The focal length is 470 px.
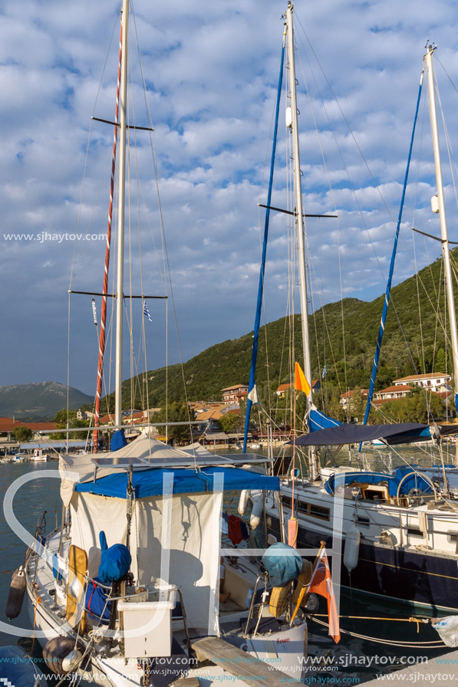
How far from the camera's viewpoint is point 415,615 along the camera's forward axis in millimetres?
10559

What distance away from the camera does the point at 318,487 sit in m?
13.7

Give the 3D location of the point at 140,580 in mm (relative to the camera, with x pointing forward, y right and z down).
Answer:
(6488, -1222, 3292)

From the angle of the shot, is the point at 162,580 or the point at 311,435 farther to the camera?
the point at 311,435

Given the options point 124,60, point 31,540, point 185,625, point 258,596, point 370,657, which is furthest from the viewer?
point 124,60

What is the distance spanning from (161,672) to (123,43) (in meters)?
15.9

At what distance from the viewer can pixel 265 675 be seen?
4.76 metres

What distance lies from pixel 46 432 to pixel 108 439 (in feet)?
26.4

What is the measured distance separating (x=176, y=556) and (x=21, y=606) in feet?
16.3

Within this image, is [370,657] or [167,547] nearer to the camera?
[167,547]

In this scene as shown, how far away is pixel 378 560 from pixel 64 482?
299 inches

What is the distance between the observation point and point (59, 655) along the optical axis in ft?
21.5

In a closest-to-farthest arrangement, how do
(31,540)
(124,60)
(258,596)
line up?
(258,596) < (31,540) < (124,60)

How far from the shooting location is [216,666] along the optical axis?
5623 mm

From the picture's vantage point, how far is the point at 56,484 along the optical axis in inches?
1538

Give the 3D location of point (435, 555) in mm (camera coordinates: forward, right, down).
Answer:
(10221, 4510, 4639)

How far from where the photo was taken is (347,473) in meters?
12.7

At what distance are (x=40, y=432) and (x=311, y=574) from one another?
4917 mm

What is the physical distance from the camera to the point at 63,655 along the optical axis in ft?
21.5

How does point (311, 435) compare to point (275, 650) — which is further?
point (311, 435)

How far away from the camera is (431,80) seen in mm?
18715

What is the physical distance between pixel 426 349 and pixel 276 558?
75.8 m

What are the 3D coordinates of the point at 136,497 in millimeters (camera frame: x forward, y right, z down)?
(6507, -1290, 2151)
